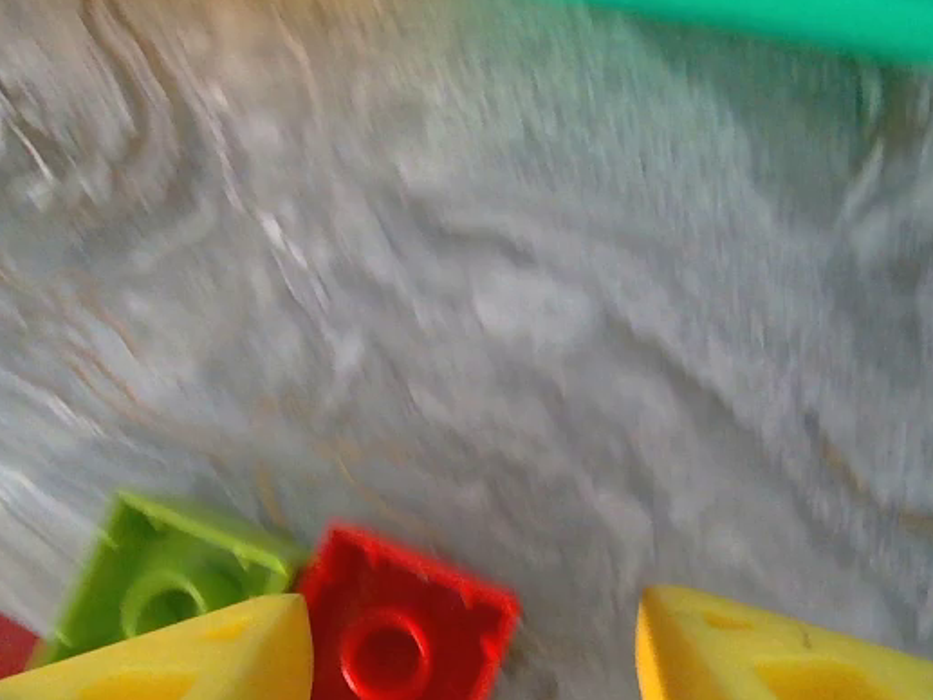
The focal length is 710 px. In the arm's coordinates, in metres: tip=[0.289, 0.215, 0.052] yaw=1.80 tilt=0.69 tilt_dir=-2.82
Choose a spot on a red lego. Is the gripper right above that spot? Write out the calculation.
Red lego: at (392, 666)
Spot straight below the gripper: (483, 611)
Gap right in the image ~ -0.014 m
Gap up in the image ~ -0.008 m
Image right, in the arm's axes = (cos(yaw), sin(yaw)) = (cos(1.80), sin(1.80)) = (-0.227, 0.974)
Image up, in the arm's axes = (-sin(yaw), cos(yaw)) = (-0.974, -0.227)
Move = gap right * image right + gap up * image up = -0.014 * (-0.227, 0.974) + (-0.008) * (-0.974, -0.227) = (0.011, -0.012) m
Target = tip + move = (0.289, 0.215) + (0.011, -0.012) = (0.300, 0.203) m
Length of the move = sqrt(0.011**2 + (-0.012)**2) = 0.016 m
Lined up (within 0.02 m)? 0.016 < 0.02, so yes
